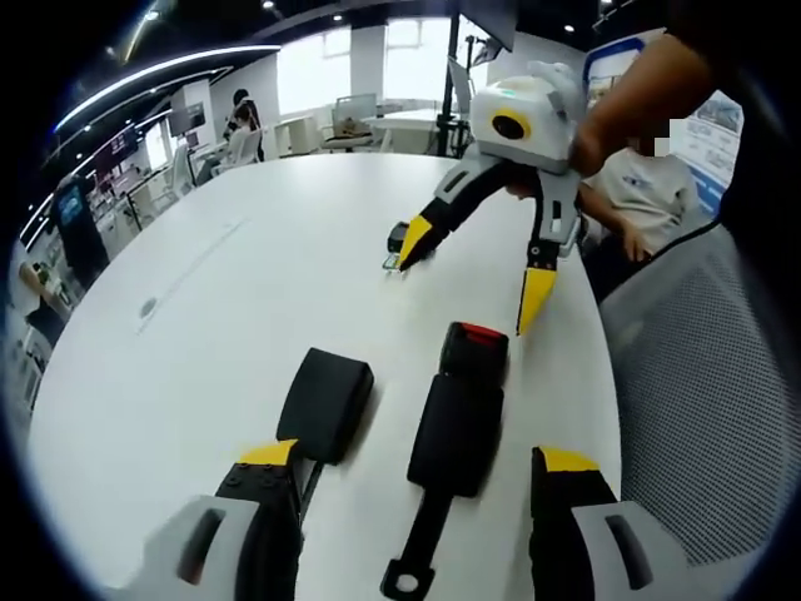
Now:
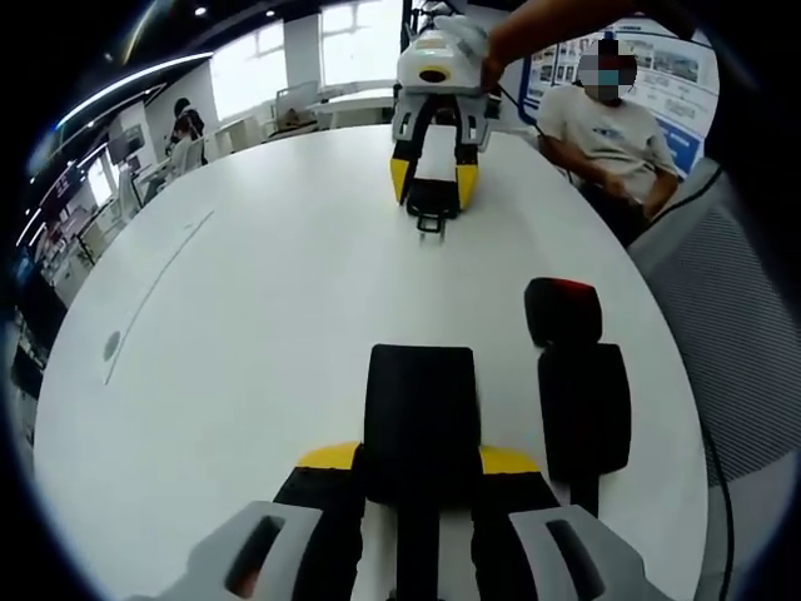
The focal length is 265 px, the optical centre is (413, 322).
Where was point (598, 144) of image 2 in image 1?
[627, 194]
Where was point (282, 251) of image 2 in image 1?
[289, 266]
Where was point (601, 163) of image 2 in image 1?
[627, 214]
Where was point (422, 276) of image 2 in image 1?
[377, 305]
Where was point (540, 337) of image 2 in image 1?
[442, 368]
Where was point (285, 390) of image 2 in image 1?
[261, 364]
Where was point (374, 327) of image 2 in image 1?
[329, 336]
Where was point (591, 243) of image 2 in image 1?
[556, 295]
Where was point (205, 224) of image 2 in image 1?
[241, 228]
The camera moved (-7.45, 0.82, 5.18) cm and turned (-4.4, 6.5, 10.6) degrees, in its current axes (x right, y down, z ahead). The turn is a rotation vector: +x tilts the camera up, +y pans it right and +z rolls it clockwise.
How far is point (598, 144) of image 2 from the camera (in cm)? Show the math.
Same point in image 1: (627, 194)
Lens distortion: too large to triangulate
Depth ≈ 57.7 cm
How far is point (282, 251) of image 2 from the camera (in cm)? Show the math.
Same point in image 1: (289, 266)
Lens distortion: too large to triangulate
Depth ≈ 21.9 cm
